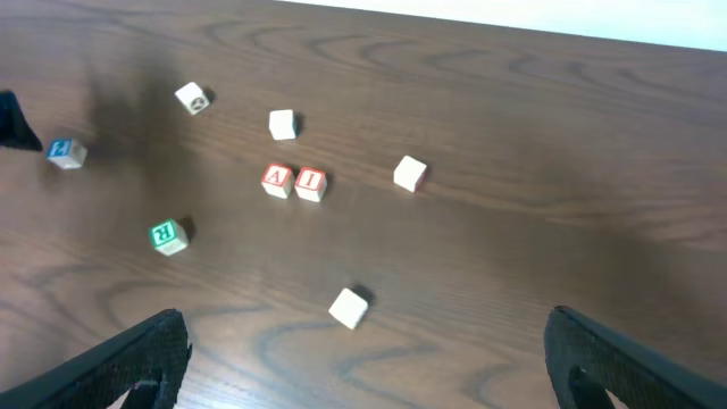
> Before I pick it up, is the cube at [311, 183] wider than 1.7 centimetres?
Yes
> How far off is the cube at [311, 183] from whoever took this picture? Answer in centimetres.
46.6 centimetres
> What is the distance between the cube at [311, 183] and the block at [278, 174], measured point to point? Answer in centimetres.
4.6 centimetres
